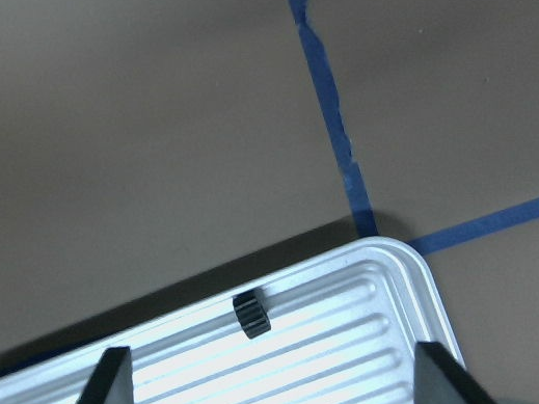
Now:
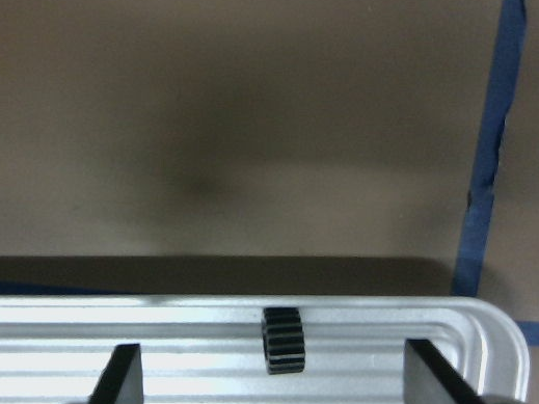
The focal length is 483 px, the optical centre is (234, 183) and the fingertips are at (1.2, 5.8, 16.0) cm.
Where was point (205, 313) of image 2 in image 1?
[199, 315]
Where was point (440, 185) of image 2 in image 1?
[317, 168]
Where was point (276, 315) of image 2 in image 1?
[238, 299]
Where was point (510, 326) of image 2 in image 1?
[404, 246]
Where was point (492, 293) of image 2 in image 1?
[389, 227]
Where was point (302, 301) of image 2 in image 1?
[258, 282]
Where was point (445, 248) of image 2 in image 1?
[341, 210]
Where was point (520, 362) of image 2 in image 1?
[423, 269]
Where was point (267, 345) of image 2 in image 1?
[240, 321]
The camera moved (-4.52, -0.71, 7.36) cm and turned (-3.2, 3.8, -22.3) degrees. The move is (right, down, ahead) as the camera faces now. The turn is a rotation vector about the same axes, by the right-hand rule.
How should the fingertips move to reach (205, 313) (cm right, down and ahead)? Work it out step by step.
Match in image 1: (199, 315)
Lens distortion: small
Without the rotation = (199, 315) rotated by (3.2, -3.8, 22.3) degrees = (126, 259)
Shift in x = 126 − 205 = -79 px
Pixels from centre = 126 − 234 = -108 px
Depth = (focal length × move right − pixels from centre × move ahead) / shift = (483 × (-4.52) − (-108) × 7.36) / (-79) = (-2183.16 − (-794.88)) / (-79) = -1388.28 / (-79) = 17.6 cm
Right of the camera = (x − centre x) × depth / focal length = (205 − 234) × 17.6 / 483 = -1.1 cm
Down from the camera = (y − centre y) × depth / focal length = (313 − 183) × 17.6 / 483 = 4.7 cm
From the fingertips = (right, down, depth) − fingertips = (-1.1, 4.7, 17.6) − (1.2, 5.8, 16.0) = (-2.3, -1.1, 1.6) cm
Would the fingertips close on that exact spot? no
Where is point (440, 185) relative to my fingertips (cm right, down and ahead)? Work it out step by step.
Match in image 1: (317, 168)
Lens distortion: small
Without the rotation = (317, 168) rotated by (3.2, -3.8, 22.3) degrees = (290, 168)
Shift in x = 290 − 440 = -150 px
Pixels from centre = 290 − 234 = 56 px
Depth = (focal length × move right − pixels from centre × move ahead) / shift = (483 × (-4.52) − 56 × 7.36) / (-150) = (-2183.16 − 412.16) / (-150) = -2595.32 / (-150) = 17.3 cm
Right of the camera = (x − centre x) × depth / focal length = (440 − 234) × 17.3 / 483 = 7.4 cm
Down from the camera = (y − centre y) × depth / focal length = (185 − 183) × 17.3 / 483 = 0.1 cm
From the fingertips = (right, down, depth) − fingertips = (7.4, 0.1, 17.3) − (1.2, 5.8, 16.0) = (6.2, -5.7, 1.3) cm
Would the fingertips close on that exact spot? no
